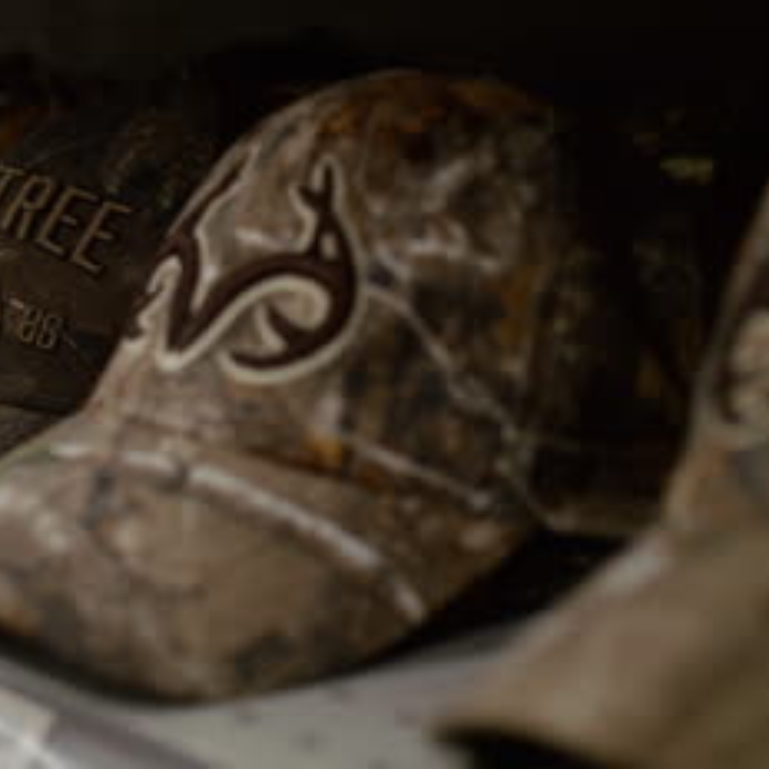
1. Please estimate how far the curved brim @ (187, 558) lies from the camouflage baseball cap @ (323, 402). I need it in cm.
around 6.5 cm
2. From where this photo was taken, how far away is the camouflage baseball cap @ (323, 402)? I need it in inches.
around 26.9 in
